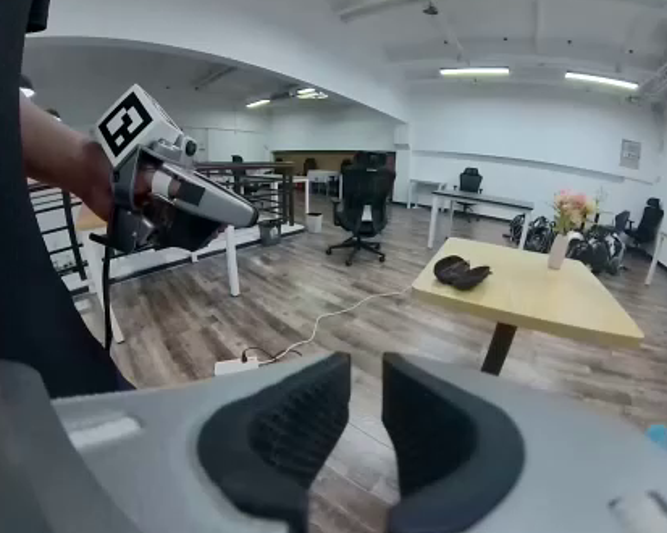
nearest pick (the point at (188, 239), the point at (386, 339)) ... The point at (188, 239)
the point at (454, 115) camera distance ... 4.41 m
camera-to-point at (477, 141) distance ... 4.30 m
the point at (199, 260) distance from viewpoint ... 2.60 m
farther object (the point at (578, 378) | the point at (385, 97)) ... The point at (385, 97)
